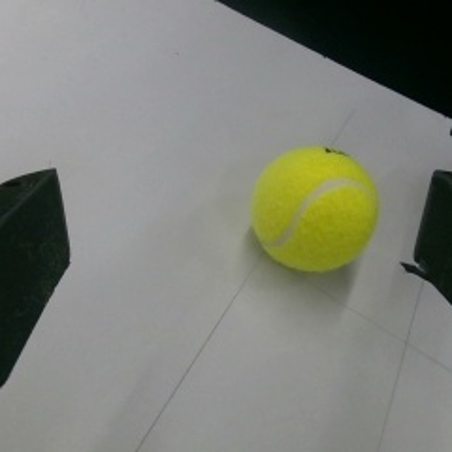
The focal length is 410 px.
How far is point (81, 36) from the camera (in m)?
0.33
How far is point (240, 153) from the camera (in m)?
0.28
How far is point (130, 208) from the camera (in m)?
0.24
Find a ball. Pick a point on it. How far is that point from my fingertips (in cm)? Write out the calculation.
Where the fingertips would meet: pixel (234, 208), depth ~ 10.8 cm
Ball: pixel (317, 209), depth ~ 19.0 cm
Forward = object depth - fingertip depth = 19.0 - 10.8 = 8.2 cm
Right of the fingertips ~ 4.2 cm
Down from the fingertips ~ -0.3 cm
Total distance = sqrt(forward**2 + right**2 + down**2) = sqrt(8.2**2 + 4.2**2 + (-0.3)**2) = 9.2 cm
